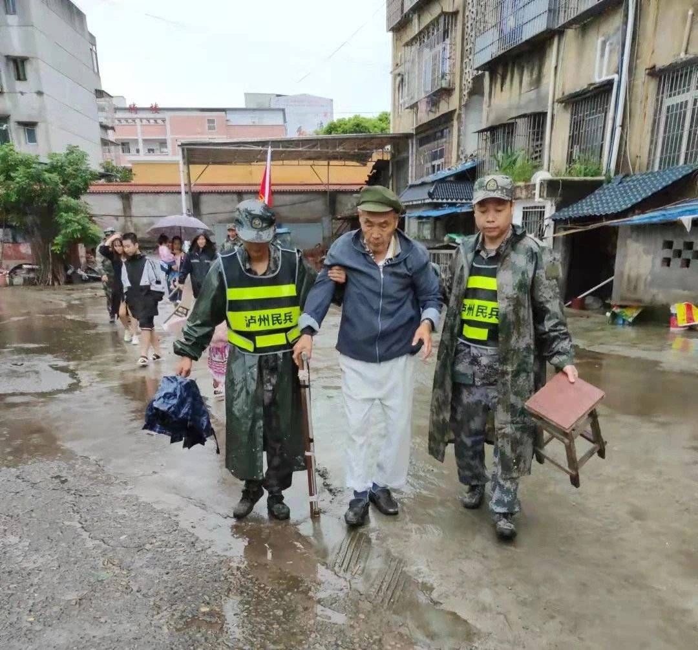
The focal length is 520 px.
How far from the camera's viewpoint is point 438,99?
16.2 meters

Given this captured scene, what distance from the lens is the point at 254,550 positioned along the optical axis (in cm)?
264

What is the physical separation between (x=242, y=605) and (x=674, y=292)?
8.80 meters

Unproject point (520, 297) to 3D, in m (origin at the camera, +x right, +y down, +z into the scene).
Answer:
(0.85, -0.13, 2.56)

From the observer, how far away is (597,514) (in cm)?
291

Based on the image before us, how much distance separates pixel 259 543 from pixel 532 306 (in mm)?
1879

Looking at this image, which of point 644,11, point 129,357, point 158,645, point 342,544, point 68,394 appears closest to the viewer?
point 158,645

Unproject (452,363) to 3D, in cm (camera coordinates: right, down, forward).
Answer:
(56, 21, 278)

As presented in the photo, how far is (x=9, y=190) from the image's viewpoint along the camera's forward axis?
14344mm

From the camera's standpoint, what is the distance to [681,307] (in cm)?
798

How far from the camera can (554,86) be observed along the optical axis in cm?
1148

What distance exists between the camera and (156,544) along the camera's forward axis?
2.69m

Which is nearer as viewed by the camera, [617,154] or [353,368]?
[353,368]

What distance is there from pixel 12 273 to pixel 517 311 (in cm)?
1791

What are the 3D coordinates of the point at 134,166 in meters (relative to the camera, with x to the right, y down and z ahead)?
(-9.15, -6.76, 22.03)

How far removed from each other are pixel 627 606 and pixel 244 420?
1.95 meters

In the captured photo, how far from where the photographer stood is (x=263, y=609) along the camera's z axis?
2.22 metres

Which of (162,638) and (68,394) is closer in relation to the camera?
(162,638)

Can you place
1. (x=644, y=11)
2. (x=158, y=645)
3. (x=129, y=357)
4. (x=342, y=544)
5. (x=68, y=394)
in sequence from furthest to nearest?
(x=644, y=11) → (x=129, y=357) → (x=68, y=394) → (x=342, y=544) → (x=158, y=645)

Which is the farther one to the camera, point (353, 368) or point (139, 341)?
point (139, 341)

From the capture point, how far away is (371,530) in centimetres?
279

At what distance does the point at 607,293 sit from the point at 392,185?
453 inches

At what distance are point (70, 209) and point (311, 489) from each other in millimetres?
15205
